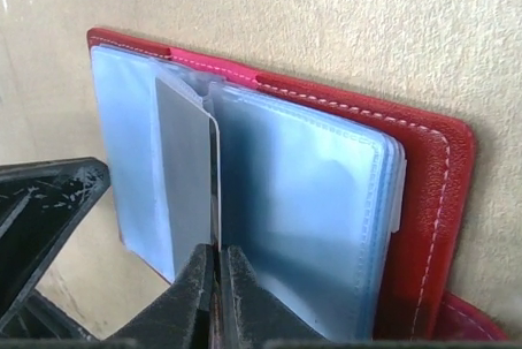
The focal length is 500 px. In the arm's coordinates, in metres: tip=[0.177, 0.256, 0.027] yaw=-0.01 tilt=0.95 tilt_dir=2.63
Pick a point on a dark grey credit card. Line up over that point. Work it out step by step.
Dark grey credit card: at (187, 159)
Where the gripper would land: (266, 231)
Gap right in the picture ≈ -0.021 m
Gap up in the picture ≈ 0.022 m
Picture right, in the arm's axes = (cos(yaw), sin(yaw)) = (cos(-0.01), sin(-0.01)) = (1.000, -0.010)
Picture up, in the arm's axes = (-sin(yaw), cos(yaw)) = (0.010, 1.000)
Move = gap right · picture right + gap up · picture up = -0.021 · (1.000, -0.010) + 0.022 · (0.010, 1.000) = (-0.021, 0.022) m
Goal = tip + move = (0.177, 0.256) + (-0.021, 0.022) = (0.156, 0.278) m
Distance to move = √((-0.021)² + 0.022²) = 0.030 m
Lined up before the move (within 0.02 m)? 0.030 ≥ 0.02, so no
